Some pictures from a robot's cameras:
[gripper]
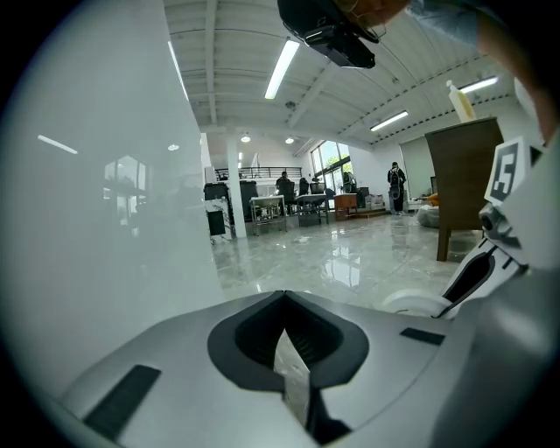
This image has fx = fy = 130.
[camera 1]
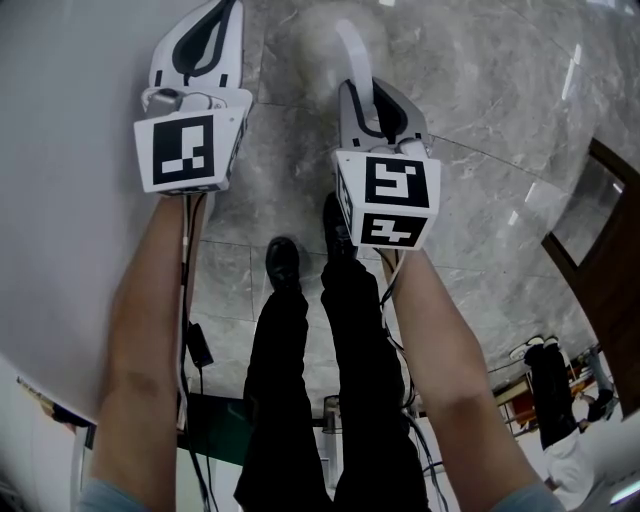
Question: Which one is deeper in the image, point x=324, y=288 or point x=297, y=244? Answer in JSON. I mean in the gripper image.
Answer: {"estimate": "point x=297, y=244"}

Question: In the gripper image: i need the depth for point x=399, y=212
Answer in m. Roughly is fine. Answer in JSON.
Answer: {"estimate_m": 3.5}

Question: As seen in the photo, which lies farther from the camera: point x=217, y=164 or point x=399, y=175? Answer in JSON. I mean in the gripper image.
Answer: {"estimate": "point x=217, y=164"}

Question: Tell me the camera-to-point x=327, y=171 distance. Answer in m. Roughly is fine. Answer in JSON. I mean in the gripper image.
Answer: {"estimate_m": 6.4}

